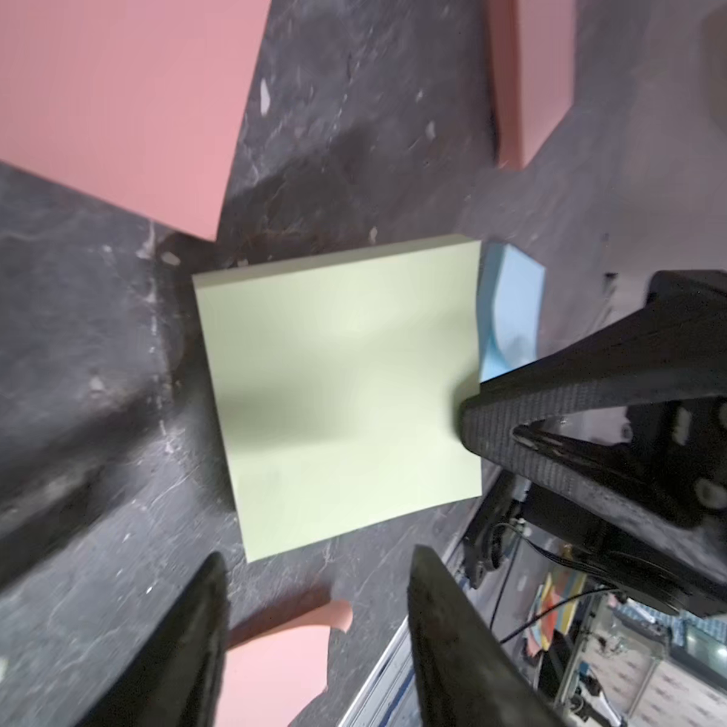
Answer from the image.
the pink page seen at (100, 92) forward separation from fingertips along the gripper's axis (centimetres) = 2.9
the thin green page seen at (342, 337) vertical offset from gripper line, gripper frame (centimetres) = 4.5 up
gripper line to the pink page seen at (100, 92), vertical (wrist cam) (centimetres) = 9.4 up
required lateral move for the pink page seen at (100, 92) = left
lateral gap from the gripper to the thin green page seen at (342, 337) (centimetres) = 0.6 to the right
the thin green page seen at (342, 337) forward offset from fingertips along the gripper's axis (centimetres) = 2.8
